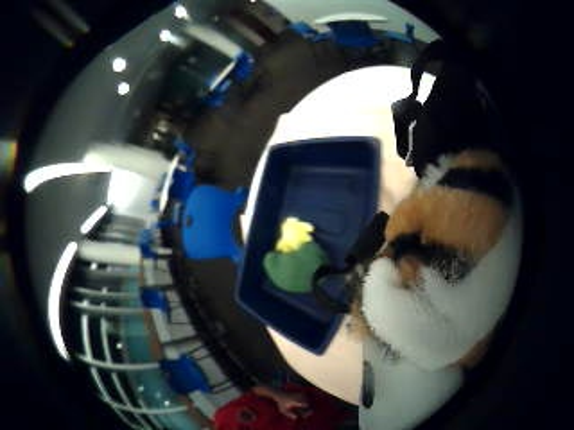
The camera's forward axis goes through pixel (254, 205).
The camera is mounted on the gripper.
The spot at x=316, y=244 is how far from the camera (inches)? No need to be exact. 11 in
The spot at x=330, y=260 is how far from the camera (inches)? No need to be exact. 10 in
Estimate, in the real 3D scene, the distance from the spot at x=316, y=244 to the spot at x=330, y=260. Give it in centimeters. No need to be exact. 5 cm
